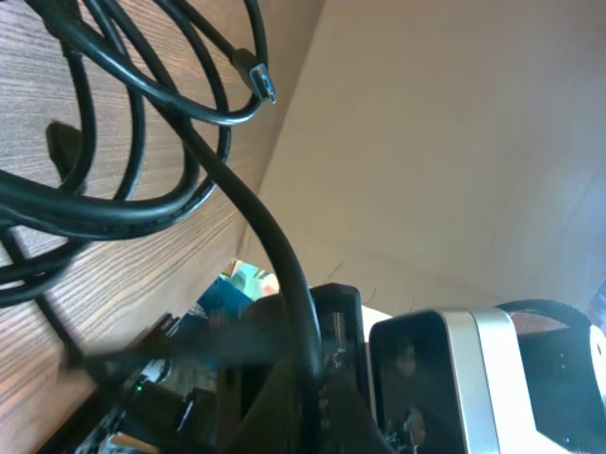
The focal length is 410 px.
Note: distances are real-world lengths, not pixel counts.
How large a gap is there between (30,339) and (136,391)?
0.671ft

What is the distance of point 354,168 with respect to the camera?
885 mm

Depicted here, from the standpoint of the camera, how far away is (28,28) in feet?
0.628

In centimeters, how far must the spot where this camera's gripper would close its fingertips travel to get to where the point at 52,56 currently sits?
21.1

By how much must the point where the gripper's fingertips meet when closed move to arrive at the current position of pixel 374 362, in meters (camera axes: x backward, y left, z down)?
(-0.053, -0.024, 0.016)

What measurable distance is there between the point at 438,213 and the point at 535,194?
0.653 feet

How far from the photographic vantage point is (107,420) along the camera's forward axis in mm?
430

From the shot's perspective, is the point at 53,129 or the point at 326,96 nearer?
the point at 53,129

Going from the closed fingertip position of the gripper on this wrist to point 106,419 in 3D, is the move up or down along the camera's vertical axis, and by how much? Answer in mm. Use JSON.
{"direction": "down", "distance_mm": 166}

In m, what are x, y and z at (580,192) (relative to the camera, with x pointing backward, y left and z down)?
(-0.816, -0.567, -0.071)

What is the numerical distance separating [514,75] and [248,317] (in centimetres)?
84.1

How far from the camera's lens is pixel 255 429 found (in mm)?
60

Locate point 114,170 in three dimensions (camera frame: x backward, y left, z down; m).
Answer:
(-0.311, 0.142, -0.042)

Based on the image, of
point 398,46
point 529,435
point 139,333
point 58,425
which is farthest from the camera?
point 398,46

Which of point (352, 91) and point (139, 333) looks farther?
point (352, 91)

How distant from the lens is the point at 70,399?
0.393 m

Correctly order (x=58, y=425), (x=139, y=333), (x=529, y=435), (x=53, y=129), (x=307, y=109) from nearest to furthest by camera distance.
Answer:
(x=529, y=435) < (x=53, y=129) < (x=58, y=425) < (x=139, y=333) < (x=307, y=109)

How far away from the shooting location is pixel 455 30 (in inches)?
30.58

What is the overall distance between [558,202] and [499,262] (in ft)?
0.566

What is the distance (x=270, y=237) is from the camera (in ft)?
0.331

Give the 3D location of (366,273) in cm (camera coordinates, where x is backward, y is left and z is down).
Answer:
(-94.7, -14.8, 10.7)

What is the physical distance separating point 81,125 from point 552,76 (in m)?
0.840

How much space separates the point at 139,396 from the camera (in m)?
0.463

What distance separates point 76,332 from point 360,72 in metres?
0.697

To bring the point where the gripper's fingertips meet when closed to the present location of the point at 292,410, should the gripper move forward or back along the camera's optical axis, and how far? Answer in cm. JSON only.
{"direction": "back", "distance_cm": 2.7}

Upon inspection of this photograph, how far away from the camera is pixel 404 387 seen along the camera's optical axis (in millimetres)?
129
